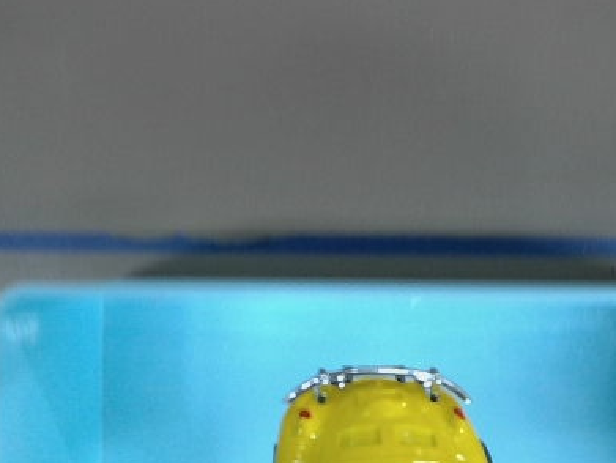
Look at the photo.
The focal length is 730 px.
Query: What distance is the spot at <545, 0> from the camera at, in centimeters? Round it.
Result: Approximately 37 centimeters.
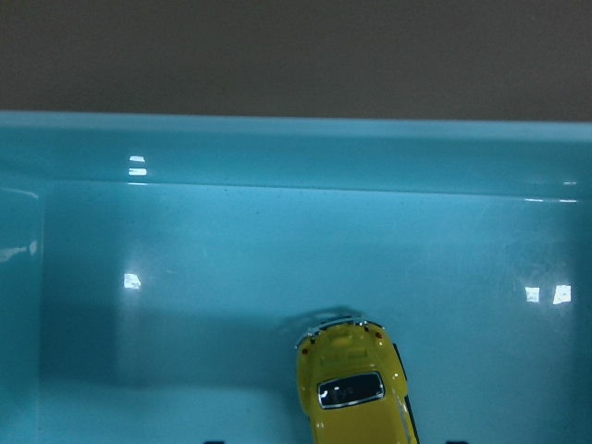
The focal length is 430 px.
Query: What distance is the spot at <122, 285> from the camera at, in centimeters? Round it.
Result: Approximately 23 centimeters.
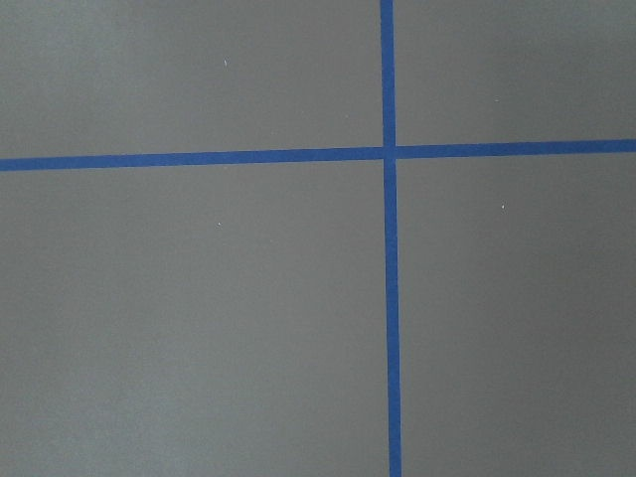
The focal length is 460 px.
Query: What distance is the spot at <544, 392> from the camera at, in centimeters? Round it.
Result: Approximately 37 centimeters.
